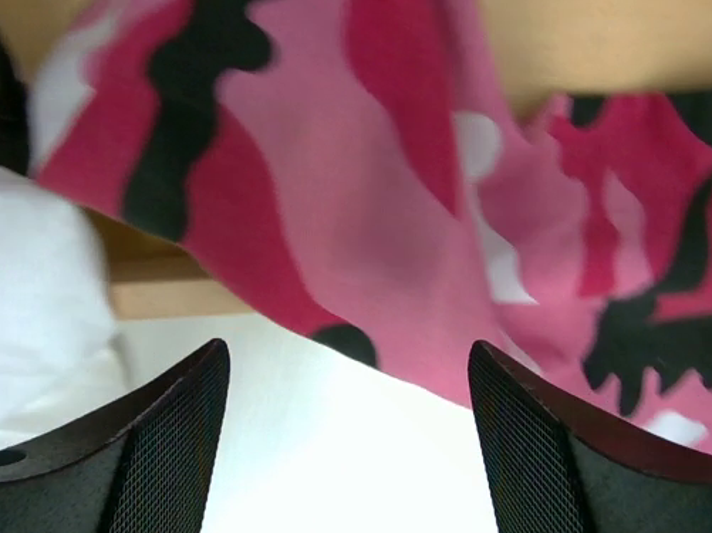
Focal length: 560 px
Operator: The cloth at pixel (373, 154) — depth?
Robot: From where the picture was taken, the cloth at pixel (373, 154) is about 0.168 m away.
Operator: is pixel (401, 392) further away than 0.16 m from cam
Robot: Yes.
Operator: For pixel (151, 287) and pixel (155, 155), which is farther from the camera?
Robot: Between pixel (151, 287) and pixel (155, 155), the more distant from the lens is pixel (151, 287).
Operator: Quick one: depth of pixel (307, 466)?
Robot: The camera is separated from pixel (307, 466) by 0.305 m.
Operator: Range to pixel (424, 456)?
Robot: The camera depth at pixel (424, 456) is 0.297 m.
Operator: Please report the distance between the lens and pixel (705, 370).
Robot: In camera coordinates, pixel (705, 370) has a depth of 0.252 m.
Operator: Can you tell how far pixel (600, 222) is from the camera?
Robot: The distance between the lens and pixel (600, 222) is 0.213 m.
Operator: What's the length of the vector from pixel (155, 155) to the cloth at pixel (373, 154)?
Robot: The distance of pixel (155, 155) from the cloth at pixel (373, 154) is about 0.077 m.
